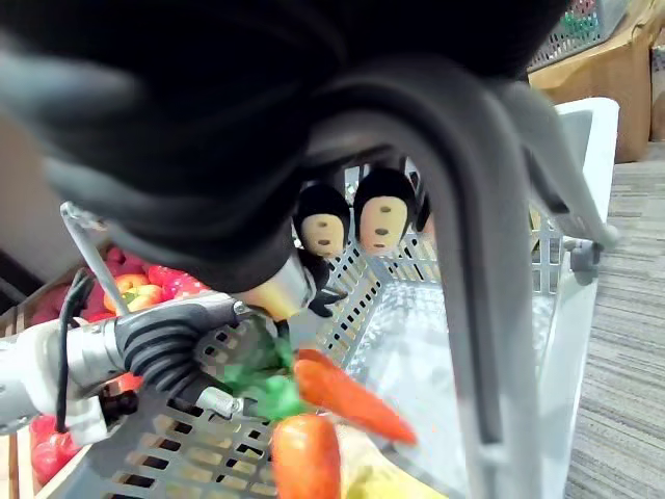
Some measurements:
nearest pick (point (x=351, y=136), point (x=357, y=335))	point (x=351, y=136)
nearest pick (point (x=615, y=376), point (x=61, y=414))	point (x=61, y=414)
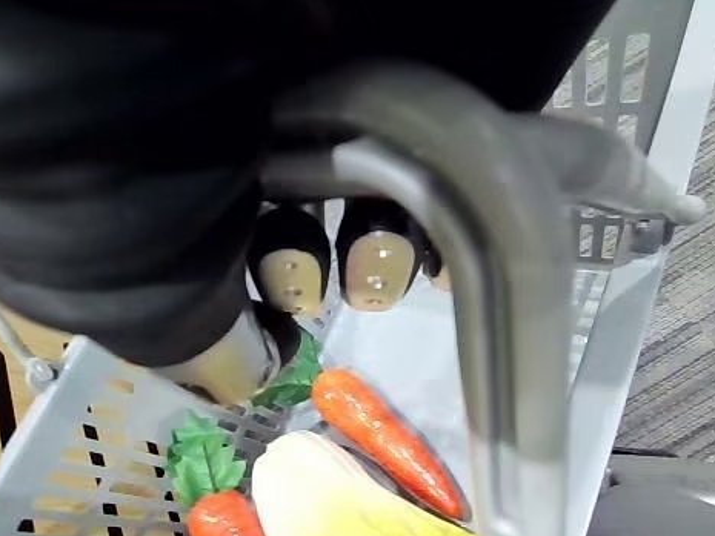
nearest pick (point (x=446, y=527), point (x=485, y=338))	point (x=485, y=338)
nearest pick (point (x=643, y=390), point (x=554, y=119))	point (x=554, y=119)
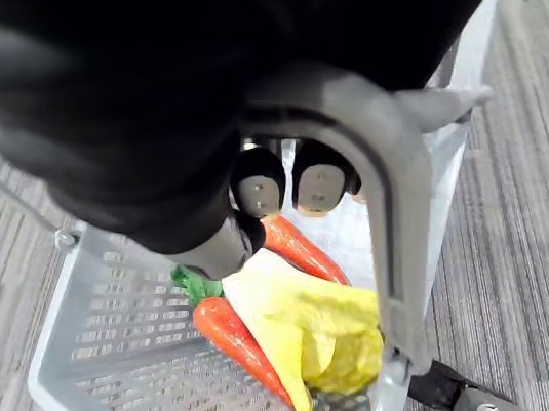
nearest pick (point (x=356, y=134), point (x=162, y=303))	point (x=356, y=134)
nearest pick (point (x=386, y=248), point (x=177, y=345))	point (x=386, y=248)
